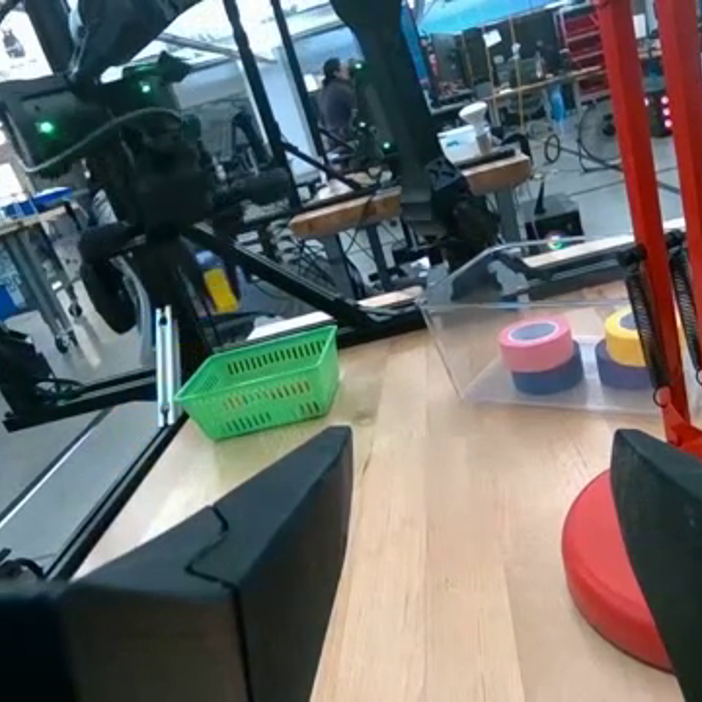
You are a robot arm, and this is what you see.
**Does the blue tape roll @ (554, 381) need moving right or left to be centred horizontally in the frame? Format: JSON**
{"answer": "left"}

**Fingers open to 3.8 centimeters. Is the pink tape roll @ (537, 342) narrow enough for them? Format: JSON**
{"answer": false}

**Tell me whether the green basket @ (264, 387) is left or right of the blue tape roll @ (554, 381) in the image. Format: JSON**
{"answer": "left"}

